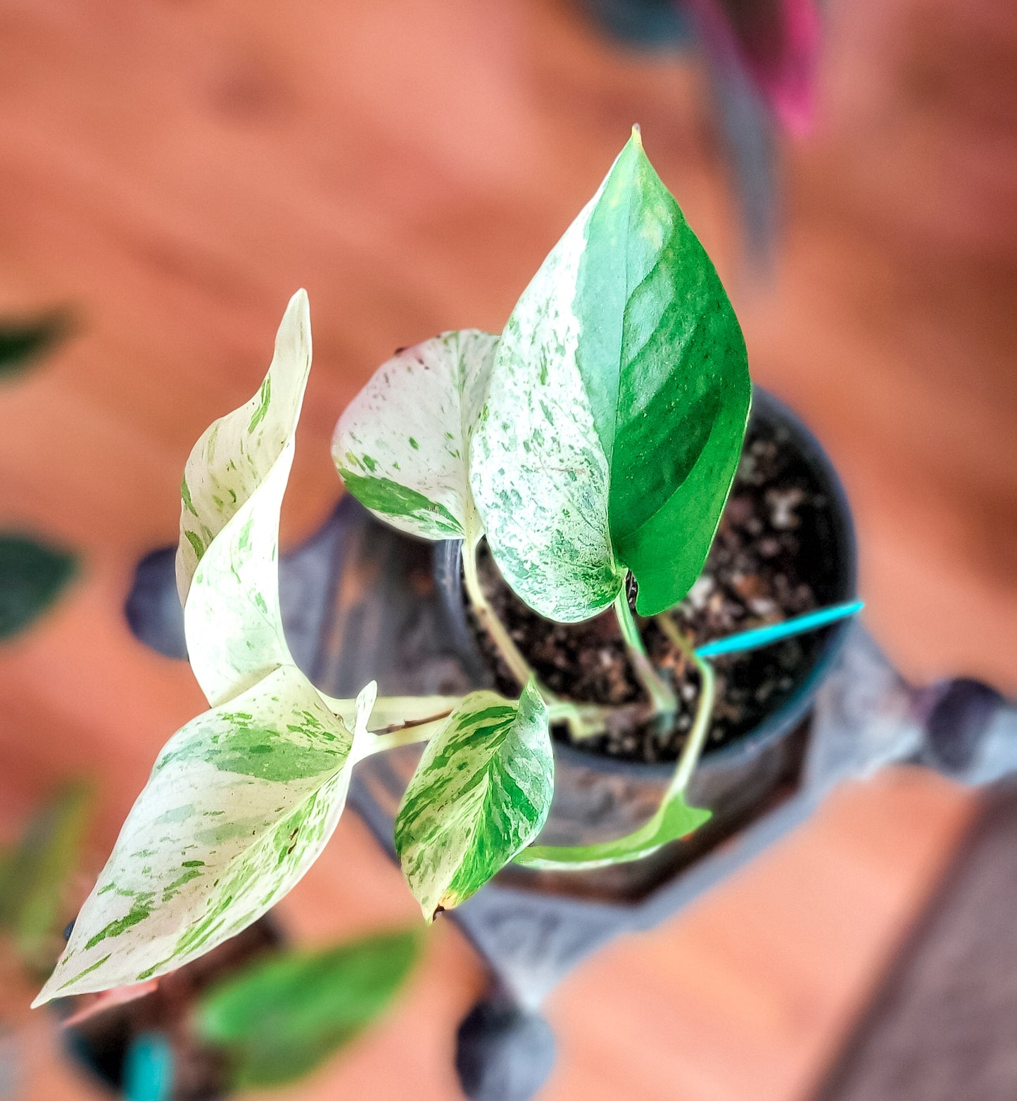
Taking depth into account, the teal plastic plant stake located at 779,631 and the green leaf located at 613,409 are 10.5cm apart.
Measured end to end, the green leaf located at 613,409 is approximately 10.0cm.
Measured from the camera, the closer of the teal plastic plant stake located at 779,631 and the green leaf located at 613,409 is the green leaf.
